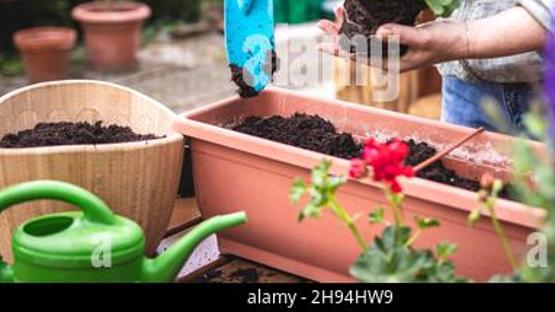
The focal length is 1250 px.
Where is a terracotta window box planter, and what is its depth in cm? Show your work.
Location: (326, 237)
Endpoints: (195, 164), (541, 216)
Span in pixels = sqrt((541 - 195)^2 + (216 - 164)^2) = 350 px
Real span ≈ 46.6 cm
Distance from the camera = focal length * real span / span in pixels = 1250 * 46.6 / 350 = 166.4 cm
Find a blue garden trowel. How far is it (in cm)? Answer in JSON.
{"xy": [250, 19], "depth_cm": 182.0}
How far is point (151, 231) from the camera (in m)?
1.654
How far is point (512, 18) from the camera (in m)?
1.689
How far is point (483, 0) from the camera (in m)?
1.881
